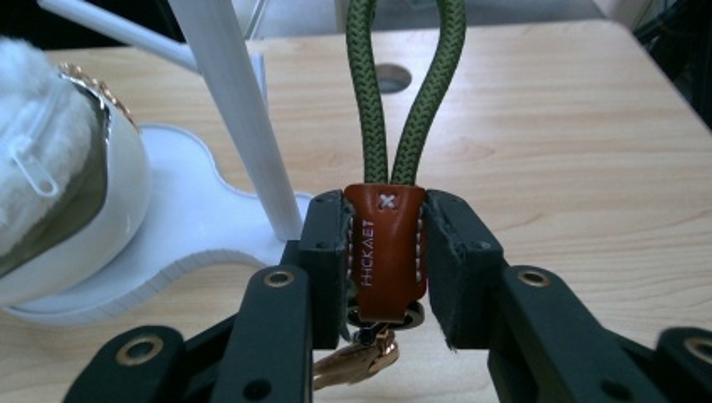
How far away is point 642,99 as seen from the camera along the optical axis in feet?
1.022

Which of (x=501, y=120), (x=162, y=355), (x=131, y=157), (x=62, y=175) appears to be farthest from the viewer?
(x=501, y=120)

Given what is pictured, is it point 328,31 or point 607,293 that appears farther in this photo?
point 328,31

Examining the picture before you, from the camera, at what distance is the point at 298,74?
14.45 inches

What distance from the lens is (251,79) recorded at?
0.149m

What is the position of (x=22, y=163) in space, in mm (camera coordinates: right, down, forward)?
(-134, -15, 146)

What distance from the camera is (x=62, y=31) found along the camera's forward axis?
108.4cm

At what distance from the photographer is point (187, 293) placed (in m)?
0.234

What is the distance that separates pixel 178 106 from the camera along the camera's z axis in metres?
0.349

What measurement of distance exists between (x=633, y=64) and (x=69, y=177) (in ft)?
1.462

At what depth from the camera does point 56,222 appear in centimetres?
17.3

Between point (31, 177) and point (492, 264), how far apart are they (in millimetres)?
177

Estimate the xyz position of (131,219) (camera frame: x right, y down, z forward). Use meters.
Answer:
(-0.133, 0.011, 0.216)

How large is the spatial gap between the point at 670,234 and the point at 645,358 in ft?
0.772

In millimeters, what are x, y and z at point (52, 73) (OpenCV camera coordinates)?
(-140, -59, 168)

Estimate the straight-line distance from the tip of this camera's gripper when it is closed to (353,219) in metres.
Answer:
0.021

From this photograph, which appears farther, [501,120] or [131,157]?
[501,120]

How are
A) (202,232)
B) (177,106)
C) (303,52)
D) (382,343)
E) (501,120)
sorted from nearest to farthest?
1. (382,343)
2. (202,232)
3. (501,120)
4. (177,106)
5. (303,52)

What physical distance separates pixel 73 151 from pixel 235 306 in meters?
0.120

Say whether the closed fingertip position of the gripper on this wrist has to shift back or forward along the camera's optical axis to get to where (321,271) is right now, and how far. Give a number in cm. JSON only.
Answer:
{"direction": "back", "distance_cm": 3.7}

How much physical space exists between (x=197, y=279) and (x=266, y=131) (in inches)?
5.00

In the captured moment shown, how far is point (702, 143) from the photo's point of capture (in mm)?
279

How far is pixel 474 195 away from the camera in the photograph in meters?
0.264

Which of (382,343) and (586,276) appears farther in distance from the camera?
(586,276)

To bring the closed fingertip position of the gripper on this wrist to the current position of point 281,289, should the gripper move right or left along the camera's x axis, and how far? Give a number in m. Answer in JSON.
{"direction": "left", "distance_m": 0.022}

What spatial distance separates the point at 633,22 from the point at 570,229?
5.460 feet

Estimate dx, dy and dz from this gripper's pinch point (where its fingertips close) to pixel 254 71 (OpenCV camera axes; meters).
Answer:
(-0.051, -0.060, 0.038)
